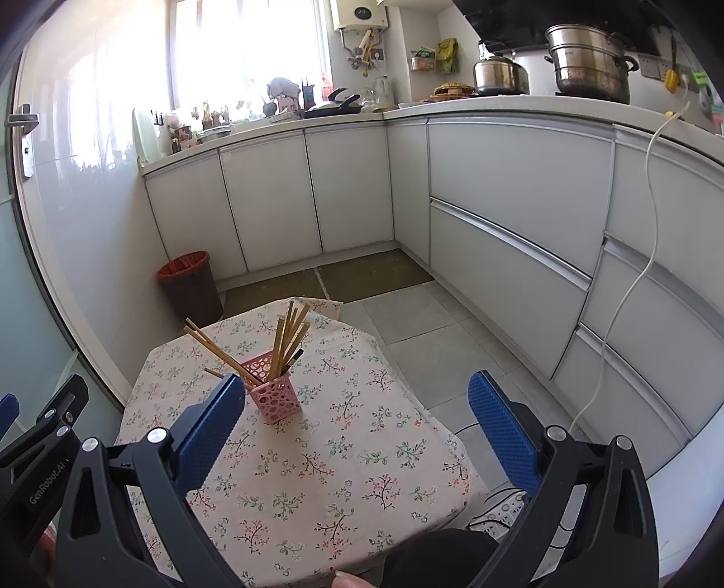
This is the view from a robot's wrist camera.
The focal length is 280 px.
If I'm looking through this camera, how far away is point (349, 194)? roughly 132.9 centimeters
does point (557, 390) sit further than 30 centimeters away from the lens yes
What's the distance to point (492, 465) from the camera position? roughly 54.2 centimeters
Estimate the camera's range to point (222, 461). roughly 37.6 centimeters
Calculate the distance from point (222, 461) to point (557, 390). roughly 84.2 centimeters
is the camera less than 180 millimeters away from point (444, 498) no
